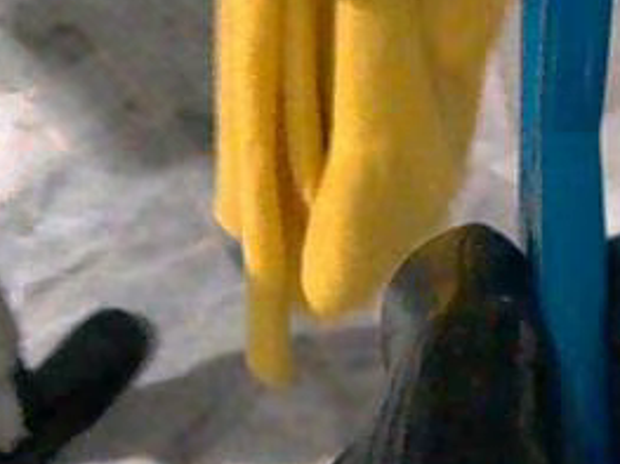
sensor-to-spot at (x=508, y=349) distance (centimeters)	6.9
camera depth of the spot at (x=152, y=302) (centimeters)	84.5
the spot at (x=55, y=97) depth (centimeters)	93.7
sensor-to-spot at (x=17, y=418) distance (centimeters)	73.2
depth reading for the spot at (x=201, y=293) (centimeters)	84.3
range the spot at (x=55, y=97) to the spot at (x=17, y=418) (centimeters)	33.0
